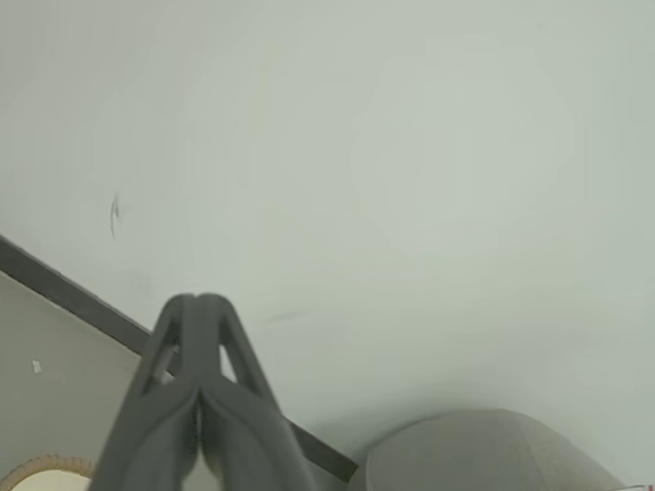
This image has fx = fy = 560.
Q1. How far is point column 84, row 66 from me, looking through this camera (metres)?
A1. About 0.530 metres

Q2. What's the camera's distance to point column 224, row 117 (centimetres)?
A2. About 58.2 centimetres

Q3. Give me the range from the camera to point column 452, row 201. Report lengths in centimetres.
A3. About 67.0 centimetres

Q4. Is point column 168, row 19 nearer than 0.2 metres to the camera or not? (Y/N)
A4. N

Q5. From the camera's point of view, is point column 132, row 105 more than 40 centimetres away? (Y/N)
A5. Y

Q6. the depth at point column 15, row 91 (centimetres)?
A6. About 53.4 centimetres

